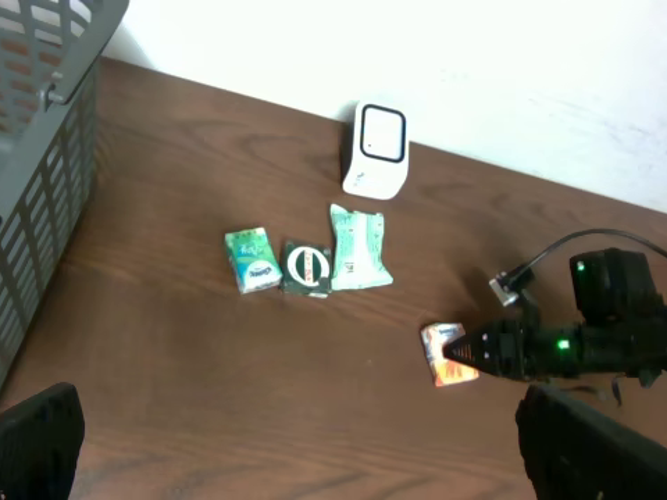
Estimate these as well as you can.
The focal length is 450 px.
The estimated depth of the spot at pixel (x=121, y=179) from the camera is 561 mm.
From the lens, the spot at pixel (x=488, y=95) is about 720 mm away.
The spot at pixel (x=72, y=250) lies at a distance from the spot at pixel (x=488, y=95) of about 632 mm.
